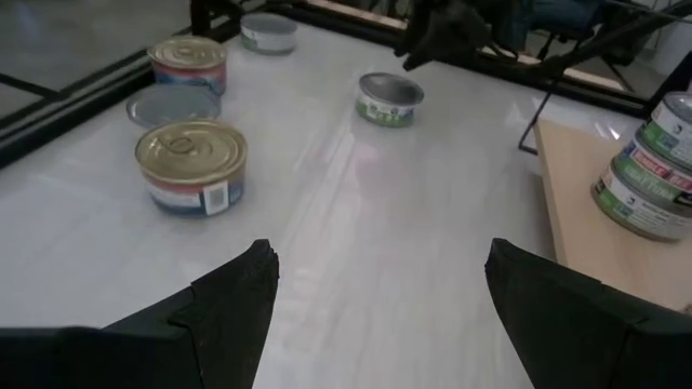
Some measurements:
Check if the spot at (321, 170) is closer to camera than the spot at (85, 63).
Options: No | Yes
Yes
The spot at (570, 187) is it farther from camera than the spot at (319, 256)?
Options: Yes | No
Yes
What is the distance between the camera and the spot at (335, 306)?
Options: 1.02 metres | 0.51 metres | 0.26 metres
0.26 metres
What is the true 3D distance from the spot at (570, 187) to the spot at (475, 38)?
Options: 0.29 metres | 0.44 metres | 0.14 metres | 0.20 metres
0.20 metres
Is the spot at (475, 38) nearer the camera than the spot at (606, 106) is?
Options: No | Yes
Yes
